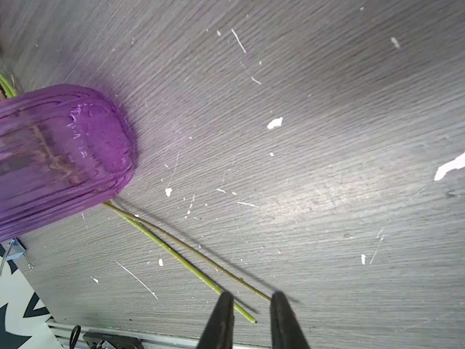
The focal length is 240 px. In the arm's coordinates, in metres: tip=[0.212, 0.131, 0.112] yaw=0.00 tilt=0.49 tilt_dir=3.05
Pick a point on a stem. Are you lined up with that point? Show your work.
Stem: pixel (190, 266)
Spot straight below the gripper: (318, 183)
Gap right in the image ≈ -0.129 m
Gap up in the image ≈ -0.129 m
Image right, in the arm's axes = (cos(yaw), sin(yaw)) = (cos(0.00), sin(0.00)) = (1.000, 0.000)
Image up, in the arm's axes = (-sin(yaw), cos(yaw)) = (0.000, 1.000)
Move = gap right * image right + gap up * image up = -0.129 * (1.000, 0.000) + (-0.129) * (0.000, 1.000) = (-0.129, -0.129) m
Goal = tip + move = (0.212, 0.131) + (-0.129, -0.129) = (0.083, 0.002) m
Length of the move = sqrt((-0.129)^2 + (-0.129)^2) = 0.182 m
Lined up (within 0.02 m)? 0.182 >= 0.02, so no
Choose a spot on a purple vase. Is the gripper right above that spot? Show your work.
Purple vase: pixel (26, 159)
Spot straight below the gripper: (318, 183)
Gap right in the image ≈ -0.199 m
Gap up in the image ≈ 0.011 m
Image right, in the arm's axes = (cos(yaw), sin(yaw)) = (cos(0.00), sin(0.00)) = (1.000, 0.000)
Image up, in the arm's axes = (-sin(yaw), cos(yaw)) = (0.000, 1.000)
Move = gap right * image right + gap up * image up = -0.199 * (1.000, 0.000) + 0.011 * (0.000, 1.000) = (-0.199, 0.011) m
Goal = tip + move = (0.212, 0.131) + (-0.199, 0.011) = (0.013, 0.142) m
Length of the move = sqrt((-0.199)^2 + 0.011^2) = 0.199 m
Lined up (within 0.02 m)? 0.199 >= 0.02, so no
